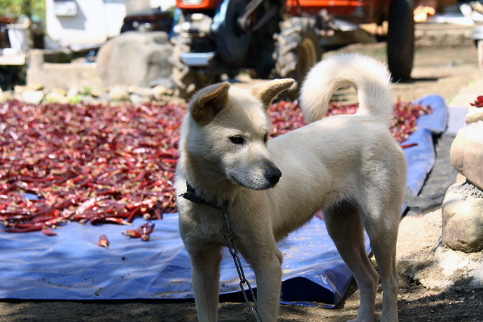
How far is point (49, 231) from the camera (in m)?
5.004
